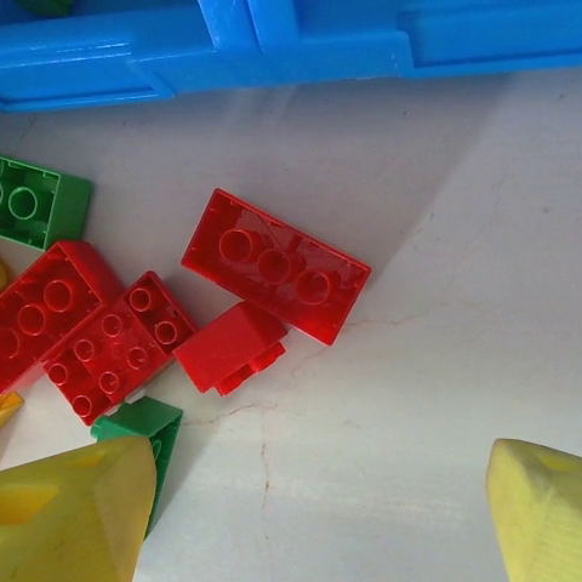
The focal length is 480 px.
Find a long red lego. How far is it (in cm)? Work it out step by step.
Position in the image: (125, 346)
Opposite edges: (94, 318), (147, 381)
Size in pixels = √((147 - 94)² + (381 - 318)²) = 82 px
Physical size ≈ 3.3 cm
Depth = focal length × physical size / size in pixels = 480 × 3.3 / 82 = 19.3 cm
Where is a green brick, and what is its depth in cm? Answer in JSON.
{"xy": [22, 203], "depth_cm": 19.0}
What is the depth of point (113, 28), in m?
0.140
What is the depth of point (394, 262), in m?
0.186
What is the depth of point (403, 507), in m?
0.193
